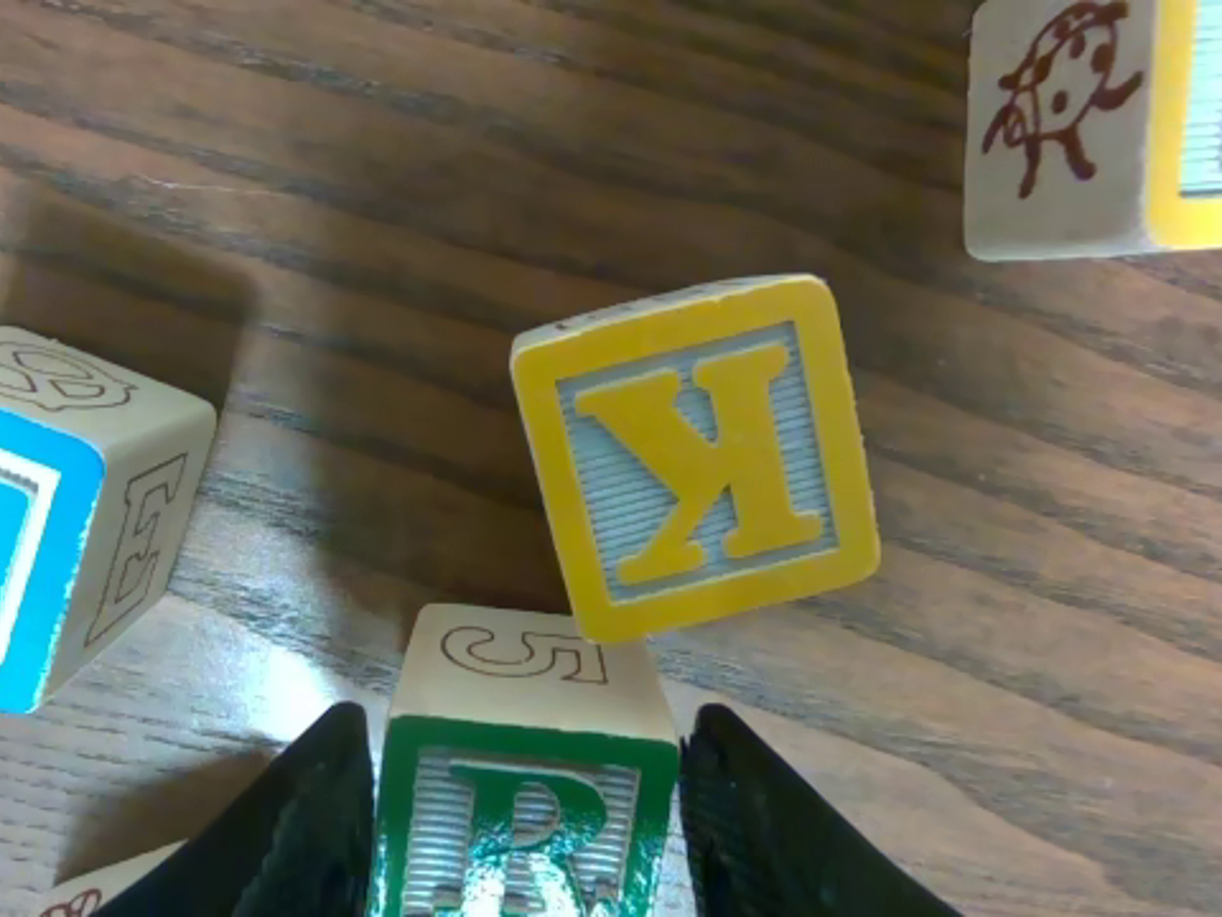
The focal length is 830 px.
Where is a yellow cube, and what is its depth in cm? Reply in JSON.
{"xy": [686, 390], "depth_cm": 7.5}
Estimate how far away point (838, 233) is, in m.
0.102
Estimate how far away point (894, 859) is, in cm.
12.0
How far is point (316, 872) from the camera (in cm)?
7.4
